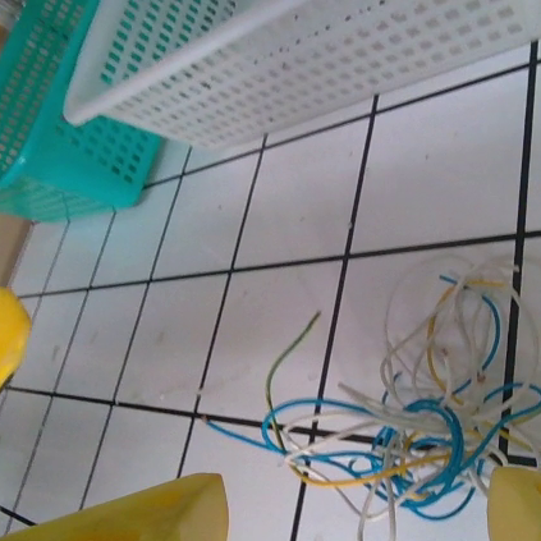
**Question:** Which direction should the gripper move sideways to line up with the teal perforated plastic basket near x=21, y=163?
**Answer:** Left

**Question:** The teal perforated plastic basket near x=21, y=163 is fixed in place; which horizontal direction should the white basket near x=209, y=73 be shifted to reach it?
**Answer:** Left

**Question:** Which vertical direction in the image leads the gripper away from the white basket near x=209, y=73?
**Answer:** Down

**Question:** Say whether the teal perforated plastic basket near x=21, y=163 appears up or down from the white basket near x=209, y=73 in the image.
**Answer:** Down

